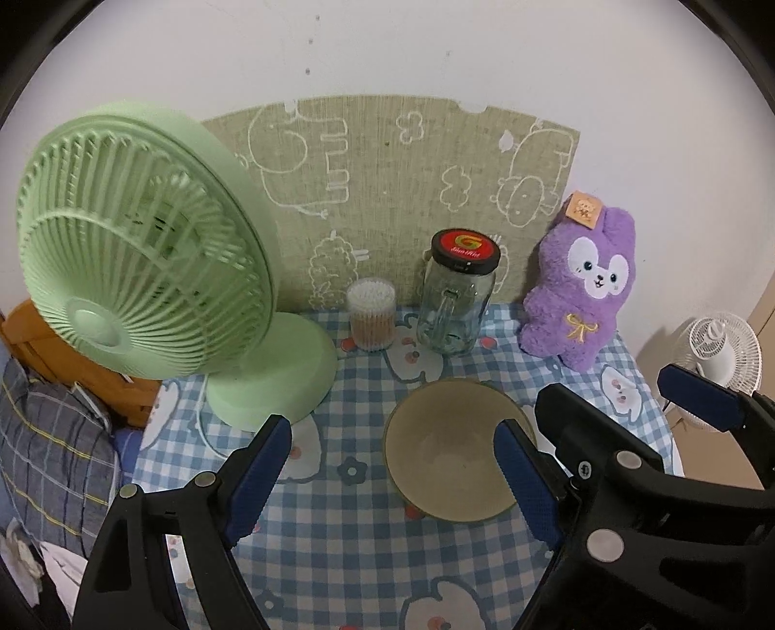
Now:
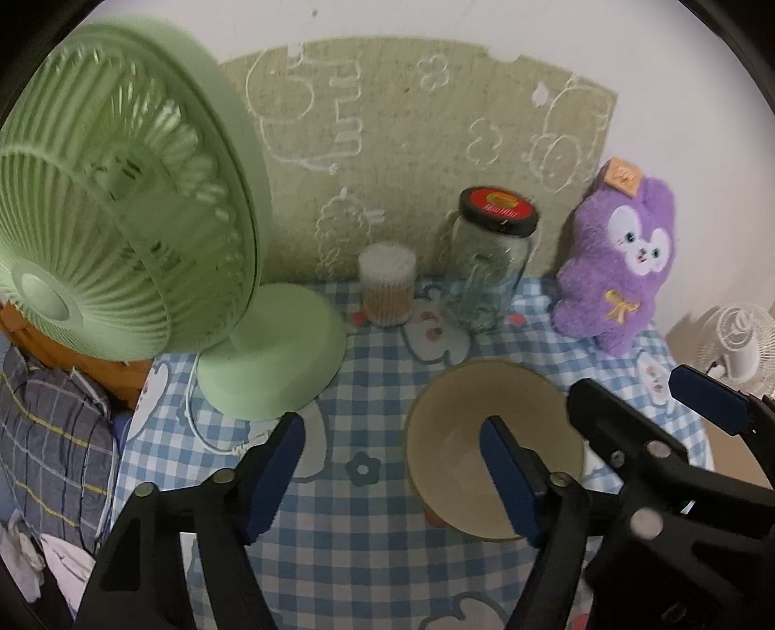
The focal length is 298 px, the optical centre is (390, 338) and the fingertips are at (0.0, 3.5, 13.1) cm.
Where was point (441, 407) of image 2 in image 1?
[414, 418]
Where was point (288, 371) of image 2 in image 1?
[287, 389]
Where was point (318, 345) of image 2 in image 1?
[313, 366]
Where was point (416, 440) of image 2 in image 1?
[394, 446]
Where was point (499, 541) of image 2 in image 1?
[470, 530]
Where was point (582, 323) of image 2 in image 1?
[545, 344]
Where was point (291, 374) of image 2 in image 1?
[290, 392]
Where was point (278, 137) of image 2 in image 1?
[277, 185]
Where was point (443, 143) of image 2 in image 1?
[419, 190]
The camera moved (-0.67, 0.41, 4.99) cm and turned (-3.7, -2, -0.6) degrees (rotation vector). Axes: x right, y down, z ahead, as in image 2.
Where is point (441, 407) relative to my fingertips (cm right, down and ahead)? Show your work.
Match in image 1: (414, 418)
Lens distortion: small
With the camera's turn undone = (414, 418) rotated by (3.7, 2, 0.6) degrees = (423, 398)
Parallax in x = 423 − 441 = -18 px
Pixels from centre = 423 − 390 = 33 px
Depth = (focal length × move right − pixels from centre × move ahead) / parallax = (298 × (-0.67) − 33 × 4.99) / (-18) = (-199.66 − 164.67) / (-18) = -364.33 / (-18) = 20.2 cm
Right of the camera = (x − centre x) × depth / focal length = (441 − 390) × 20.2 / 298 = 3.5 cm
Down from the camera = (y − centre y) × depth / focal length = (407 − 338) × 20.2 / 298 = 4.7 cm
From the fingertips = (right, down, depth) − fingertips = (3.5, 4.7, 20.2) − (0.0, 3.5, 13.1) = (3.5, 1.2, 7.1) cm
Between the fingers? no
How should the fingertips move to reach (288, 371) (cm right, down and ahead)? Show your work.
Match in image 1: (287, 389)
Lens distortion: too large to triangulate
Depth ≈ 26.3 cm
Right of the camera ≈ -9.5 cm
Down from the camera ≈ 3.0 cm
From the fingertips = (right, down, depth) − fingertips = (-9.5, 3.0, 26.3) − (0.0, 3.5, 13.1) = (-9.5, -0.5, 13.2) cm
Between the fingers? no
